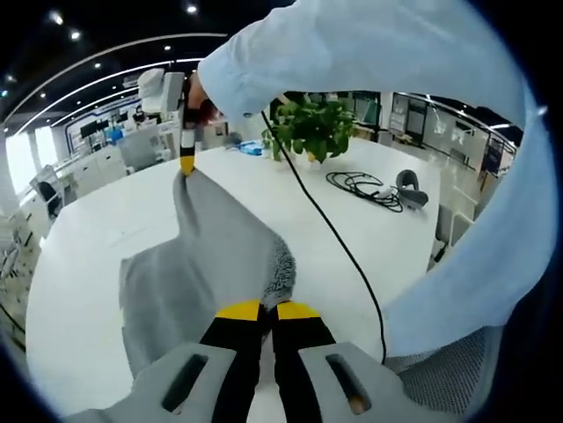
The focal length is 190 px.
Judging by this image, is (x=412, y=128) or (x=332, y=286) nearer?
(x=332, y=286)

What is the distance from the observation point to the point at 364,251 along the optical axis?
37.8 centimetres

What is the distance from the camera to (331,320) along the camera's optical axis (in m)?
0.25

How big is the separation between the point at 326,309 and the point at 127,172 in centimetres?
227.2

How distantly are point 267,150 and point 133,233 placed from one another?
0.68 meters

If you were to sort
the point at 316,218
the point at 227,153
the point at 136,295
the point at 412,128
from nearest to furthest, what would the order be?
the point at 136,295 < the point at 316,218 < the point at 227,153 < the point at 412,128

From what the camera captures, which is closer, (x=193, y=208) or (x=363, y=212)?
(x=193, y=208)

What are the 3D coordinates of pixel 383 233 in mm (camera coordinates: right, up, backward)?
(278, -49, -429)

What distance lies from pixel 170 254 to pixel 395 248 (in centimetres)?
51.0

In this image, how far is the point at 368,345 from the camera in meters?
0.21

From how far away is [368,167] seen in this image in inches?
33.28

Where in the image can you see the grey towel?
(207,264)

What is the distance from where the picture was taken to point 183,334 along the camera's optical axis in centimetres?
21.2

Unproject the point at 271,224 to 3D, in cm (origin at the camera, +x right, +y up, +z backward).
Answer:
(-1.2, -2.2, -45.5)

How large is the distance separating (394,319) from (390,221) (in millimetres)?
313

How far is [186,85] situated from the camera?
211 millimetres

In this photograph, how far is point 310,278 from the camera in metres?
0.33

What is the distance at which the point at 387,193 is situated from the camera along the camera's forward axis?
0.57 m
